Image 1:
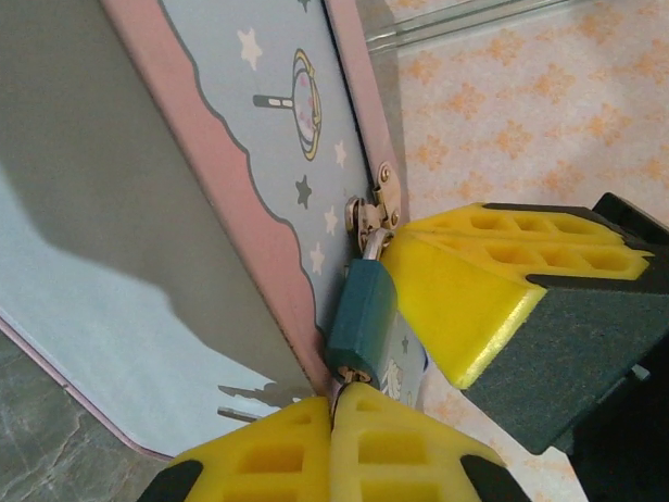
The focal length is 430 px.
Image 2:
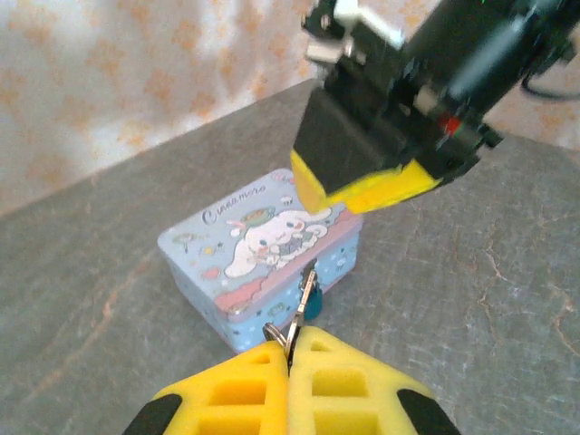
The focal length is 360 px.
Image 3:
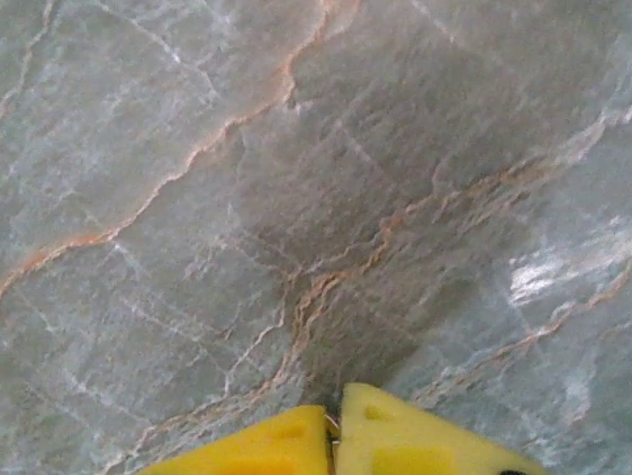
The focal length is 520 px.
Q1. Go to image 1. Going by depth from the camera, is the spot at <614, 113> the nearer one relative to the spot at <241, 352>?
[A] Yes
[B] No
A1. [B] No

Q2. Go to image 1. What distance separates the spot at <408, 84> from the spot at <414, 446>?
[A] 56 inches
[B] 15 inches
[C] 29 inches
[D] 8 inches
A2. [C] 29 inches

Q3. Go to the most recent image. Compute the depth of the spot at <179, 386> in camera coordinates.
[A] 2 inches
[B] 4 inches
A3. [B] 4 inches

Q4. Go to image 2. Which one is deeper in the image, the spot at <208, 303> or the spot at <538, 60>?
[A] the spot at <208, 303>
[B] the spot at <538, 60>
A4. [A] the spot at <208, 303>

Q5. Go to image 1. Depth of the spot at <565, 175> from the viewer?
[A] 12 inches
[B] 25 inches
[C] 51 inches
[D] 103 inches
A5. [B] 25 inches

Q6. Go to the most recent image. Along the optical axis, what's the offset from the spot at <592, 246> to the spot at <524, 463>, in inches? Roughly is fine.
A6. -1 inch.

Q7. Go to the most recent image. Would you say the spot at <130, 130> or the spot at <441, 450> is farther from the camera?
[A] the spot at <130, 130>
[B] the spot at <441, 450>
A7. [A] the spot at <130, 130>

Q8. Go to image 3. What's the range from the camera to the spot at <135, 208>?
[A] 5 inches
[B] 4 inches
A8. [B] 4 inches

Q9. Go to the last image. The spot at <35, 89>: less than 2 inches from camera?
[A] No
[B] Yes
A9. [A] No

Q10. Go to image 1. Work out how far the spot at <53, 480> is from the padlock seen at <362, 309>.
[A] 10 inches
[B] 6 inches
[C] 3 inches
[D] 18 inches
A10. [B] 6 inches

